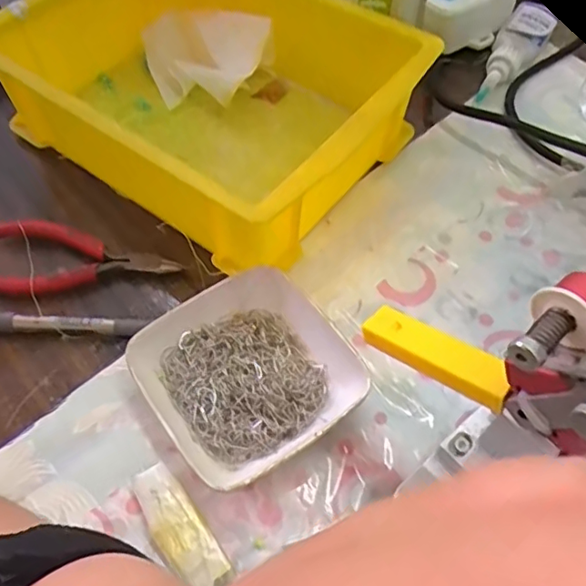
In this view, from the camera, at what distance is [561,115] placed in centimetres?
41.9

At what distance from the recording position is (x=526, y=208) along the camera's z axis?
1.211 feet

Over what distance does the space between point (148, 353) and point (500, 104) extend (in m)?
0.308

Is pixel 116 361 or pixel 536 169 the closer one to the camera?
pixel 116 361

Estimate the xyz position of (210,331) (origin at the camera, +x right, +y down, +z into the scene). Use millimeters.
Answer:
(-44, 21, 305)

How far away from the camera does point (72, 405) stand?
29.6 cm

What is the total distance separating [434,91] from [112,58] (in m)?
0.240

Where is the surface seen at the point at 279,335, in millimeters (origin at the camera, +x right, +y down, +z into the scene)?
(-7, 23, 311)

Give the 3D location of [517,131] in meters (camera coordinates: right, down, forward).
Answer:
(0.156, -0.112, 0.408)

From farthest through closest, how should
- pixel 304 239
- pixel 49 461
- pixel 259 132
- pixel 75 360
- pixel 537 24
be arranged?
pixel 537 24
pixel 259 132
pixel 304 239
pixel 75 360
pixel 49 461

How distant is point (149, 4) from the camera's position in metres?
0.439

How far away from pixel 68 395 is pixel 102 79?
0.796 feet

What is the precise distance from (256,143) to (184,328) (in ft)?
0.495

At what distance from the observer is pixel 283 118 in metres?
0.405

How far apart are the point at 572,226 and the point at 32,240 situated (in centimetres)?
33.1

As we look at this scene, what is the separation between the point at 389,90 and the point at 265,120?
107 millimetres

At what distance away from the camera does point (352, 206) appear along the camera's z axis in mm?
372

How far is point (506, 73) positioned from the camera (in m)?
0.423

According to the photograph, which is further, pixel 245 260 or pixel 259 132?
pixel 259 132

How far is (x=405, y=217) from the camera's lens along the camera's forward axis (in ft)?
1.197

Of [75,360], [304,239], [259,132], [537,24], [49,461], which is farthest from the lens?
[537,24]

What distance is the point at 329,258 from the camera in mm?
348

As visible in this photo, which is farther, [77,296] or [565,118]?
[565,118]
